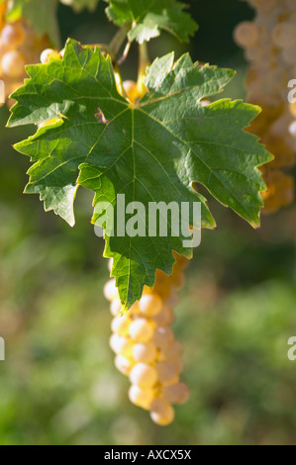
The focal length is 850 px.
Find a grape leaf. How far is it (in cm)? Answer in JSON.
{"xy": [139, 148], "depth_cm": 46.0}
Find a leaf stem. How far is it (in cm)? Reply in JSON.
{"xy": [143, 67], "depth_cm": 52.7}
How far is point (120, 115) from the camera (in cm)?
46.3
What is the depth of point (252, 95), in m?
0.534
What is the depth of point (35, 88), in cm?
44.9
